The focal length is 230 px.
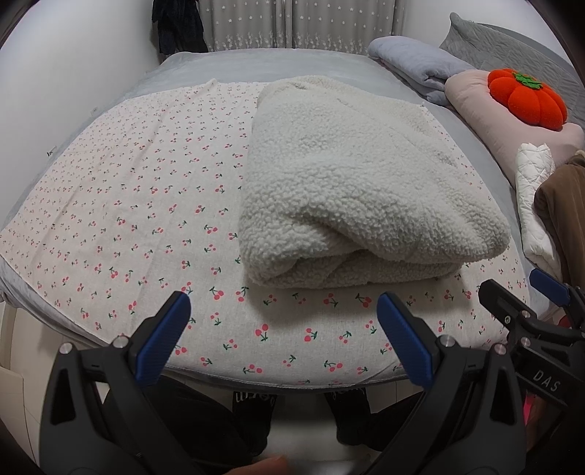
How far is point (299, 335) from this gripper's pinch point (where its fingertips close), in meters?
0.09

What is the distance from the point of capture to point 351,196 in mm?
160

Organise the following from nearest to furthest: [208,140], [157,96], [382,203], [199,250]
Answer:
[382,203]
[199,250]
[208,140]
[157,96]

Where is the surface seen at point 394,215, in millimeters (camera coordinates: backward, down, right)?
(-160, -16, 86)

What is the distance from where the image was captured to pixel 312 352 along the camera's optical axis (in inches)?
7.27

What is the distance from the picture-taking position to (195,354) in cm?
18.2

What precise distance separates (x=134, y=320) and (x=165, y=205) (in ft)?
0.53

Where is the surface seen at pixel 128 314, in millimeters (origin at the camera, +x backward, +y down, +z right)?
(-197, 88, -174)

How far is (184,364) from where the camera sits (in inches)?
6.97

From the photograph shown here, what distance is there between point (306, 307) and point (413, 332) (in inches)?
5.67

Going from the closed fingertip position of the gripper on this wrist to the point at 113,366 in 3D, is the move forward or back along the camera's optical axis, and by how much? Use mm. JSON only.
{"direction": "back", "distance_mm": 83}

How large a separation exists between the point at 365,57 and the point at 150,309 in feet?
5.04

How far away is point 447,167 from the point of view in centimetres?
20.7

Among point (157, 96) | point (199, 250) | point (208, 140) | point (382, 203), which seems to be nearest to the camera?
point (382, 203)

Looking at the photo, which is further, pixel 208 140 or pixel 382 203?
pixel 208 140

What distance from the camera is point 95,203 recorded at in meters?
0.28

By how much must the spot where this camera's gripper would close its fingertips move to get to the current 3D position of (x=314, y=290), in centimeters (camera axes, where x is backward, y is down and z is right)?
(-8.9, 2.0, 3.1)

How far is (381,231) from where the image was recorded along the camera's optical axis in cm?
15.9

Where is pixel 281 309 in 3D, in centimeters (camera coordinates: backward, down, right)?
(-20.9, 7.1, -0.2)

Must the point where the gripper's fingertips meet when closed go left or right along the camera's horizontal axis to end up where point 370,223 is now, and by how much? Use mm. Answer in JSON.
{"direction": "right", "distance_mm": 64}

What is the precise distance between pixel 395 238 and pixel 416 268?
7.6cm

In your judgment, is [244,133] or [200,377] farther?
[244,133]

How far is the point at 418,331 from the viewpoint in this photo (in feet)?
0.24

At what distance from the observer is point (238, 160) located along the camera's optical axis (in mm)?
330

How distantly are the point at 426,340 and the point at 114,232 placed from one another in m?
0.35
